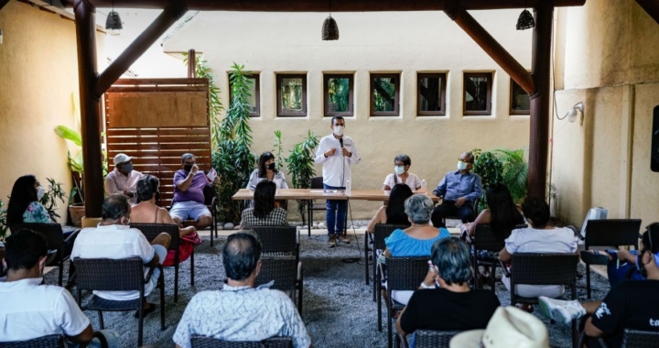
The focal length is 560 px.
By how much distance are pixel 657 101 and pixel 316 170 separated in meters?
5.46

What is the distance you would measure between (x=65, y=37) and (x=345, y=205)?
5875mm

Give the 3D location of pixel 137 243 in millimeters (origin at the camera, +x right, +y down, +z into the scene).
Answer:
(-1383, 498, 4039)

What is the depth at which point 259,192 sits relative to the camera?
5207 millimetres

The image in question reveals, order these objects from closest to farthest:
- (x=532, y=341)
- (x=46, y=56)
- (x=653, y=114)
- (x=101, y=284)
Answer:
(x=532, y=341)
(x=101, y=284)
(x=653, y=114)
(x=46, y=56)

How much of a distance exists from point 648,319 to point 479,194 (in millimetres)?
4642

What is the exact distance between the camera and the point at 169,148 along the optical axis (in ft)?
29.9

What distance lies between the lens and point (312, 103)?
9.97 meters

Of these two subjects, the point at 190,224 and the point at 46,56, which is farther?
the point at 46,56

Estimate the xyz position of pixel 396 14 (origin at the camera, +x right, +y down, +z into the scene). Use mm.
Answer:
(1168, -2772, 9719)

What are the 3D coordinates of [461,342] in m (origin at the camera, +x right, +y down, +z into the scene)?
(0.52, 0.66, 2.20)

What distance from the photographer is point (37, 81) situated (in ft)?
28.0

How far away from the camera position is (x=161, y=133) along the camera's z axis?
9.09 metres

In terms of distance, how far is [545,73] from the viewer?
24.1 ft

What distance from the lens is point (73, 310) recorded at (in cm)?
276

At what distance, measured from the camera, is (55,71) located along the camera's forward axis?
917cm

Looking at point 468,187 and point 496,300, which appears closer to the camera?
point 496,300

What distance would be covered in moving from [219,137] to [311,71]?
1.99 m

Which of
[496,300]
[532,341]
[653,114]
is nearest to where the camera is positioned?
[532,341]

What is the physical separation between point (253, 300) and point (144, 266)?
195 centimetres

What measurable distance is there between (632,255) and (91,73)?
20.8ft

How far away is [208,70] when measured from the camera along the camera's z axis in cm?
975

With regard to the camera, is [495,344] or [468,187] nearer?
[495,344]
